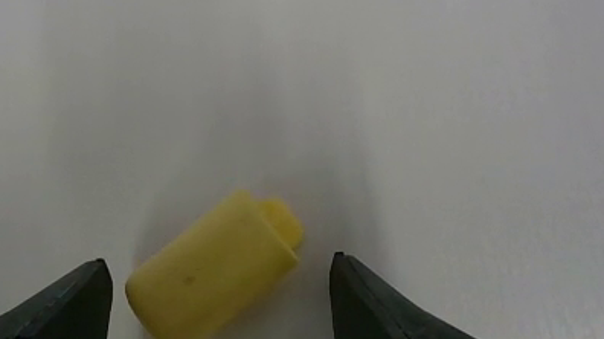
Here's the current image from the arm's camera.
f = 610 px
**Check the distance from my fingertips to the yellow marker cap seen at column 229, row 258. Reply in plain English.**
About 12 mm.

